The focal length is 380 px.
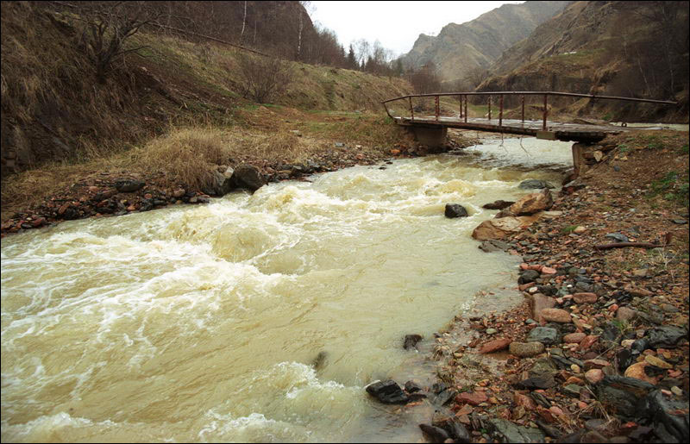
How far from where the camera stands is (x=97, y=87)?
1166cm

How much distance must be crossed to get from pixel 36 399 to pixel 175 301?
2167mm

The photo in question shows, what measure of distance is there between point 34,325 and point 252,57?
63.7ft

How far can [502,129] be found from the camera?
12234mm

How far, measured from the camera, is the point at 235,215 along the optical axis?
8312mm

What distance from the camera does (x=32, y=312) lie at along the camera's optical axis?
3965 mm

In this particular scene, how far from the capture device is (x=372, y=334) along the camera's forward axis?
4.03m

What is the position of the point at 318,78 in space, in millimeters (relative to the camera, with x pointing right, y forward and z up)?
(-2232, 31953, 12219)

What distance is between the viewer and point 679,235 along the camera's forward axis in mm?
4492

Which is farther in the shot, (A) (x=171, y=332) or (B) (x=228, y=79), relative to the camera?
(B) (x=228, y=79)

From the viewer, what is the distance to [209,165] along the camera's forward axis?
10.7 meters

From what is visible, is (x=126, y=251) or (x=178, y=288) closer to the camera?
(x=178, y=288)

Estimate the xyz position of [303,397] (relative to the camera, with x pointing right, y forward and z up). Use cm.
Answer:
(-33, 300, -139)

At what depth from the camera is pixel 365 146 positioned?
16750 mm

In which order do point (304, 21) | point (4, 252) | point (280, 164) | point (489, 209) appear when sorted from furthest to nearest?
1. point (280, 164)
2. point (489, 209)
3. point (304, 21)
4. point (4, 252)

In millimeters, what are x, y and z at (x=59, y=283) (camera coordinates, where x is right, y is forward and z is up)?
(-3769, 4980, -810)

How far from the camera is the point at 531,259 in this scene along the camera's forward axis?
5500 mm

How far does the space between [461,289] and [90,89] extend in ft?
40.2

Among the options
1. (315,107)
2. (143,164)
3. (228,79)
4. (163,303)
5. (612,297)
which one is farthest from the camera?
(315,107)

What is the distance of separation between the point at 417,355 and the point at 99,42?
43.0ft

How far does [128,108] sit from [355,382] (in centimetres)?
1320

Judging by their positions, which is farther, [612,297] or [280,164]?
[280,164]

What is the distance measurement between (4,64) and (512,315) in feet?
15.2
